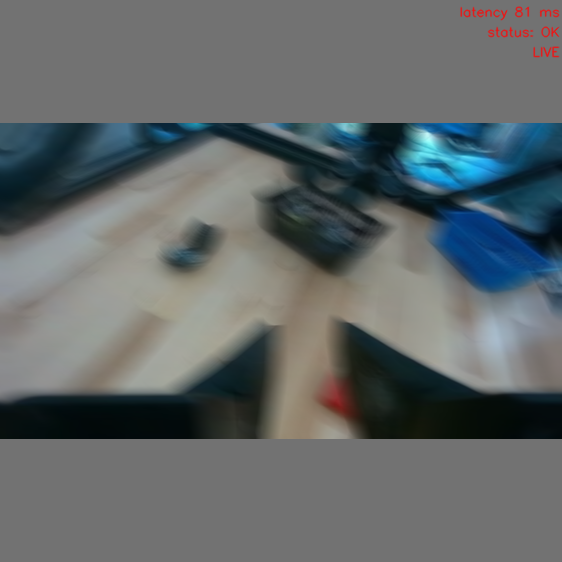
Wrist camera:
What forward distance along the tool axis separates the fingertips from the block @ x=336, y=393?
Close to 0.114 meters.
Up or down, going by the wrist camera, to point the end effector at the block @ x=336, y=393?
Down, in its own frame.
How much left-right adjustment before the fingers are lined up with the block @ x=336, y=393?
It comes to 0.039 meters right.
